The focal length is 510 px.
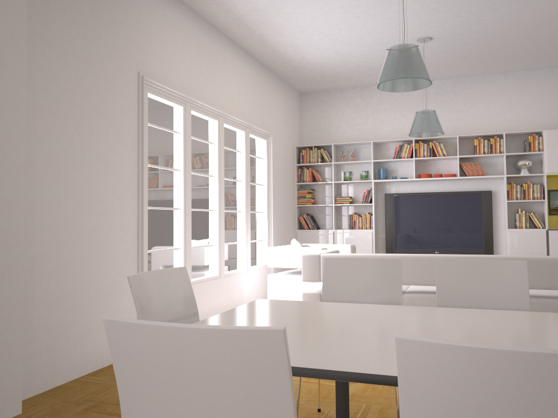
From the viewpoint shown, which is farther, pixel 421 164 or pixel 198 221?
pixel 421 164

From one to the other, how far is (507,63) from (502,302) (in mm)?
5972

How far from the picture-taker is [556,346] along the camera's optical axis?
172 centimetres

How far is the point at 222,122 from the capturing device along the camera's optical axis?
20.2 ft

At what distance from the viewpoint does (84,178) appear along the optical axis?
12.8 ft

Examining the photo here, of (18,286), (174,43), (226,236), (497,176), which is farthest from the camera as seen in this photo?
(497,176)

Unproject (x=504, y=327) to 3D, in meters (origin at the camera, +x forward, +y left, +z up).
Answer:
(2.03, -0.90, -0.47)

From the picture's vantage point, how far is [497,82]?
26.5 ft

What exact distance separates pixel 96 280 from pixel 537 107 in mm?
7030

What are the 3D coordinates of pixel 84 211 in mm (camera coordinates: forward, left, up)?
(3908, 1495, -17)

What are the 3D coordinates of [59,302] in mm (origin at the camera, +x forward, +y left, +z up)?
(3654, 1575, -670)

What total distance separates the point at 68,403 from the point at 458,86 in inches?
290

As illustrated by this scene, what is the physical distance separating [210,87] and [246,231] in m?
1.98

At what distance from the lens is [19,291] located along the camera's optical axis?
311 cm

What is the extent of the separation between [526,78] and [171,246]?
20.4 feet

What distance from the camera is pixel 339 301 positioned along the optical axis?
120 inches

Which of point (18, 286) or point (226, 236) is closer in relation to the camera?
point (18, 286)

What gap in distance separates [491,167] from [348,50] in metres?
3.04

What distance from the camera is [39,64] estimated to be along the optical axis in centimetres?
350

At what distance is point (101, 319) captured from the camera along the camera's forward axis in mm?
4064

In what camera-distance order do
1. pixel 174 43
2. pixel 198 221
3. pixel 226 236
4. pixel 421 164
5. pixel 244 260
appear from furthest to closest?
1. pixel 421 164
2. pixel 244 260
3. pixel 226 236
4. pixel 198 221
5. pixel 174 43

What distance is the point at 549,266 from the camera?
4050 millimetres

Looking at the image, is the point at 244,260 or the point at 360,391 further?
the point at 244,260
